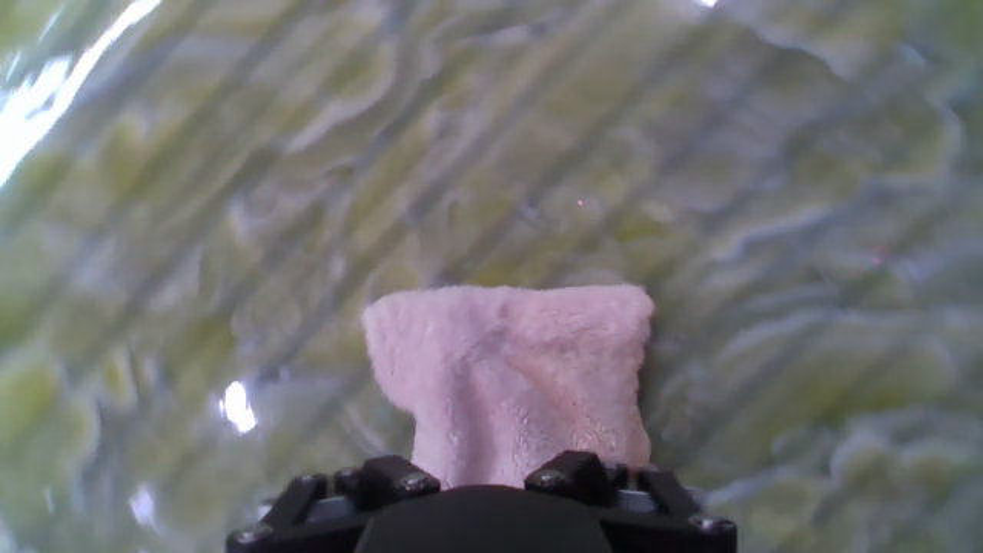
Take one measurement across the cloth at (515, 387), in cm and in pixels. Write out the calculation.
Real span ~ 13.0 cm
Edge pixels: (381, 387), (636, 387)
Span in the image = 636 - 381 = 255 px
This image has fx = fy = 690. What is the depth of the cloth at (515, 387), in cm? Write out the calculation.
Depth = focal length * real span / span in the image = 690 * 13.0 / 255 = 35.2 cm
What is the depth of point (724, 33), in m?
0.396
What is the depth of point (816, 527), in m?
0.417
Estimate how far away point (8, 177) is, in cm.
40.5
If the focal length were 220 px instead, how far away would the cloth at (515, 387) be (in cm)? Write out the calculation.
Depth = focal length * real span / span in the image = 220 * 13.0 / 255 = 11.2 cm
